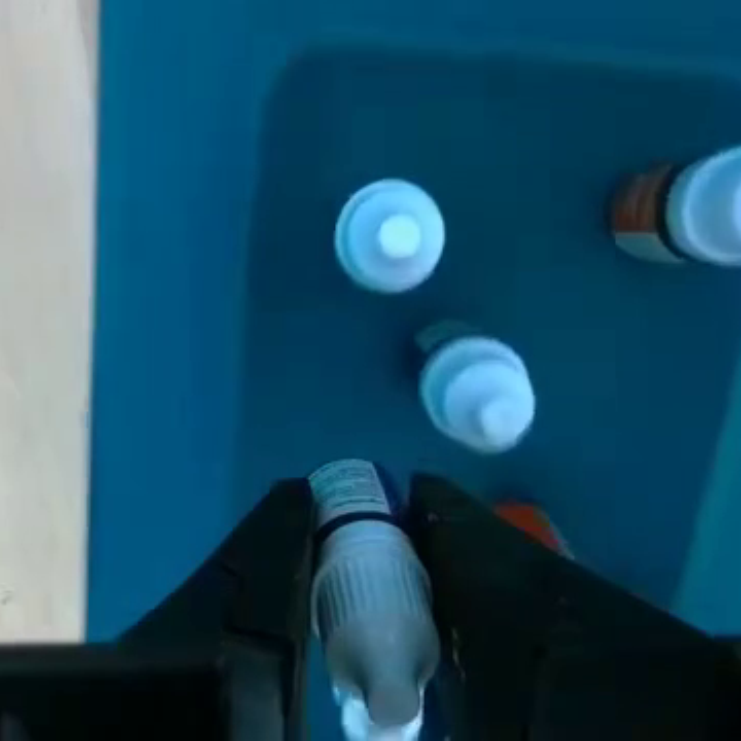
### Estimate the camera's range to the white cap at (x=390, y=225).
0.109 m

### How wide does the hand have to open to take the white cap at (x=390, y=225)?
0.018 m

